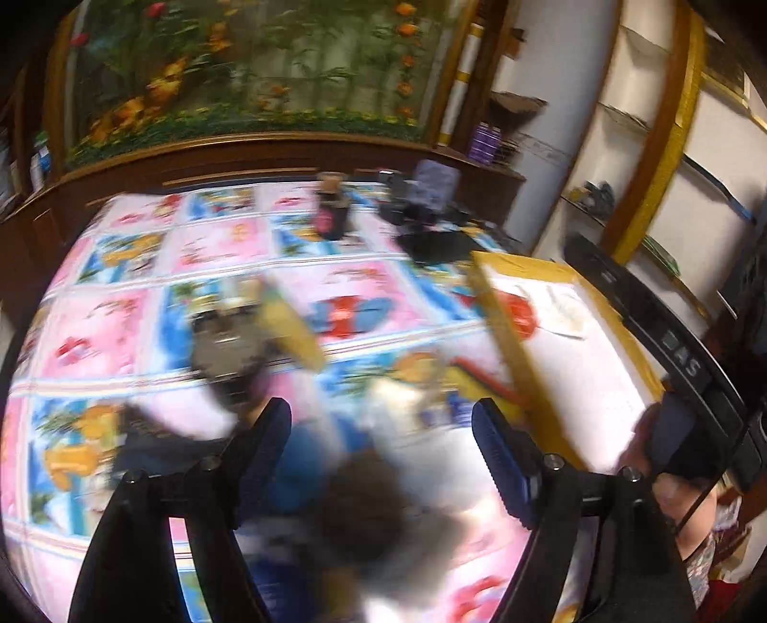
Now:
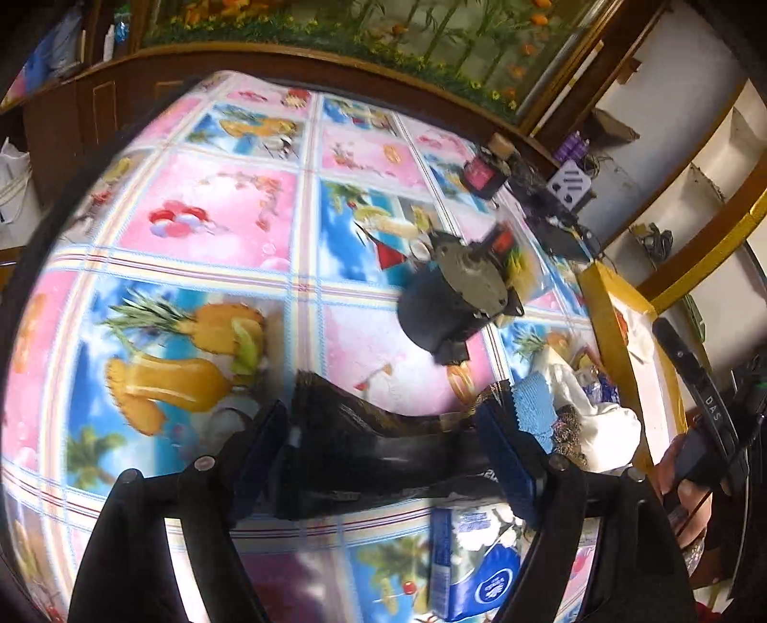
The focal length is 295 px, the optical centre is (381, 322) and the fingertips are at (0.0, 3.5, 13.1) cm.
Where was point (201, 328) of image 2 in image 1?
[85, 424]
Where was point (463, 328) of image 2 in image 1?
[237, 391]
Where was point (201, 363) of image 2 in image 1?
[86, 446]
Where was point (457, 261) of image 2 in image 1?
[213, 336]
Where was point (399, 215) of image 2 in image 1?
[228, 294]
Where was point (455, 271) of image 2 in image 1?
[206, 347]
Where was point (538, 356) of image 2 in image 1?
[364, 391]
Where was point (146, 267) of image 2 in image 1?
[56, 388]
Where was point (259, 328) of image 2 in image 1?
[114, 418]
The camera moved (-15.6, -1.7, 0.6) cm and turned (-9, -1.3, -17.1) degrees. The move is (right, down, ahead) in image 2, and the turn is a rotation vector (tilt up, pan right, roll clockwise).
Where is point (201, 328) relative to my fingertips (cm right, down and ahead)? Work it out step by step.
Match in image 1: (85, 424)
Lens distortion: too large to triangulate
Depth ~ 14.4 cm
Right of the camera ~ -10.2 cm
Down from the camera ~ 0.3 cm
Offset = (right, down, depth) - fingertips = (-10.2, 0.3, 14.4) - (0.0, 3.5, 13.1) = (-10.2, -3.2, 1.3) cm
If I closed now, would that point be between the fingertips? no
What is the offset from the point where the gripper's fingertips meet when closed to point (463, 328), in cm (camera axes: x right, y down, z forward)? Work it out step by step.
Match in image 1: (237, 391)
Lens distortion: too large to triangulate
Depth ~ 17.1 cm
Right of the camera ~ 4.9 cm
Down from the camera ~ 0.4 cm
Offset = (right, down, depth) - fingertips = (4.9, 0.4, 17.1) - (0.0, 3.5, 13.1) = (4.9, -3.1, 4.0) cm
If I closed now, would that point be between the fingertips? no
